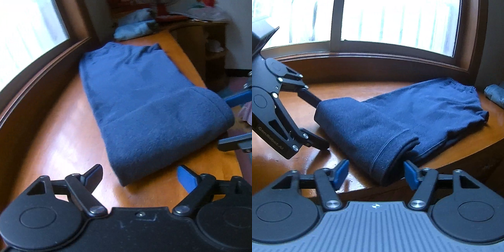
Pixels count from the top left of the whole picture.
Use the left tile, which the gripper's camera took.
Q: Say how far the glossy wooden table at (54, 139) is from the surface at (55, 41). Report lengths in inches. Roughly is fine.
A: It comes to 30 in.
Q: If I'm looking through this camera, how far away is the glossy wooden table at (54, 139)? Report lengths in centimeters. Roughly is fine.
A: About 29 cm.
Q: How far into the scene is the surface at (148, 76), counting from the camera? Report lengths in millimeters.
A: Its depth is about 326 mm.
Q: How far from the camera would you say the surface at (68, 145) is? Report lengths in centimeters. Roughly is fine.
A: Somewhere near 26 cm.
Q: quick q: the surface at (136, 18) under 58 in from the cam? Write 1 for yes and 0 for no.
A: 1
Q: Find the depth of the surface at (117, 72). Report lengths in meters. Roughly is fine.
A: It's 0.39 m away.
